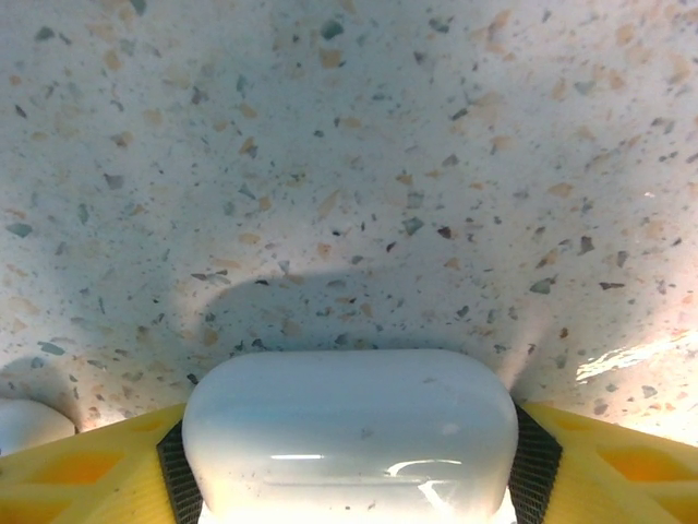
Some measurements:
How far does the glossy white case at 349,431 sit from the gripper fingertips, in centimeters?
2.3 centimeters
